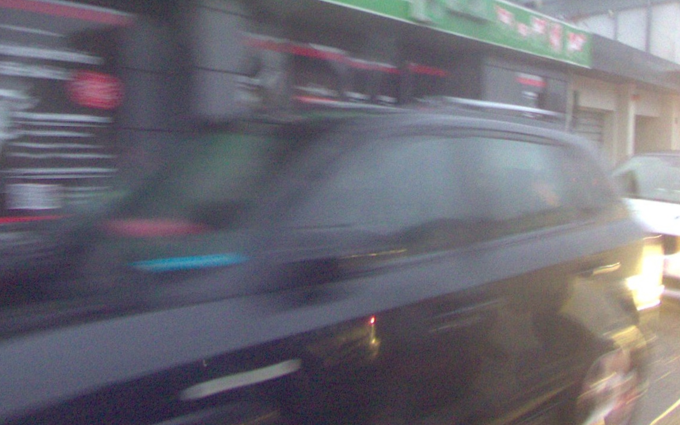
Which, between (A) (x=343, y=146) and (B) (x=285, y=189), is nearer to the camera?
(A) (x=343, y=146)

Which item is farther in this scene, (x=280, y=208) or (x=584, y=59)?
(x=584, y=59)

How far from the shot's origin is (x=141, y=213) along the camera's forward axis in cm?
277

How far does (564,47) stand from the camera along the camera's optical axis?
10256 millimetres

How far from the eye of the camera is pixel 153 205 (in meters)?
2.93

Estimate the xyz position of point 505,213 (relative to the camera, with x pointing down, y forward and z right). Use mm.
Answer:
(0, 3380, 913)

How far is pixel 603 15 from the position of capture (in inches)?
700

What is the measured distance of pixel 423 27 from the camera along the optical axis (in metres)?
7.84

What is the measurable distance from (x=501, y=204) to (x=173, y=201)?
1802mm

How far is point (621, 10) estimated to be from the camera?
1732 cm

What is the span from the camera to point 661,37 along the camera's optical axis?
54.8ft

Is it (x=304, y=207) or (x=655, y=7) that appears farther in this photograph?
(x=655, y=7)

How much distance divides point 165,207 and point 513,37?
7.45 m

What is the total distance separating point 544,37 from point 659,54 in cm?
891

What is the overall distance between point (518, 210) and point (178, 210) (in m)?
1.86

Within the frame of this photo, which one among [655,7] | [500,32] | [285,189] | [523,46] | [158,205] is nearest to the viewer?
[158,205]

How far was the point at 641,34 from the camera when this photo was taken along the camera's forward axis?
17.1 metres

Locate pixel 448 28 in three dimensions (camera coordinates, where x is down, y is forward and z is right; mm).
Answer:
(-2338, 7736, 1419)

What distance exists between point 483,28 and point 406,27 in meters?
1.25

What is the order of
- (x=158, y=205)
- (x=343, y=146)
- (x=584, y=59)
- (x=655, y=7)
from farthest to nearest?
(x=655, y=7), (x=584, y=59), (x=158, y=205), (x=343, y=146)

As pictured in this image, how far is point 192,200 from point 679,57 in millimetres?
17240

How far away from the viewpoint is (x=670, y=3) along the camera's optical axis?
16.4 m

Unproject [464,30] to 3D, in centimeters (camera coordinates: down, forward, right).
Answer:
(-239, 802, 168)
